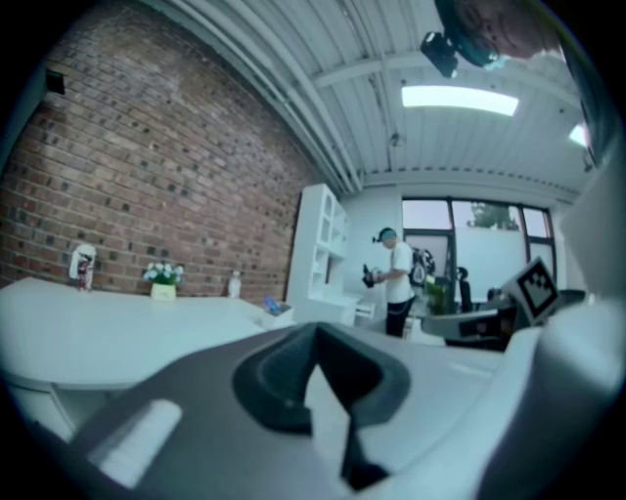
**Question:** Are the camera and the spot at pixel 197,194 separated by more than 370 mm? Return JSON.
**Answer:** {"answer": true}

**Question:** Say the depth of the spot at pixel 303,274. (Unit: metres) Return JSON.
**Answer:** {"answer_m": 1.342}

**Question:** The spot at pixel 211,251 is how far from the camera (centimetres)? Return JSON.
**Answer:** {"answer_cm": 81.1}

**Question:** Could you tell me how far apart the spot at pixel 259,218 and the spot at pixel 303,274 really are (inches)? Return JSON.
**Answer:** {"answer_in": 24.8}

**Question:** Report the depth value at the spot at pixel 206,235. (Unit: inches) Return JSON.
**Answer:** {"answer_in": 30.6}

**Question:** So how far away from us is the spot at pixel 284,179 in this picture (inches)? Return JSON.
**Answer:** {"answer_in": 53.1}

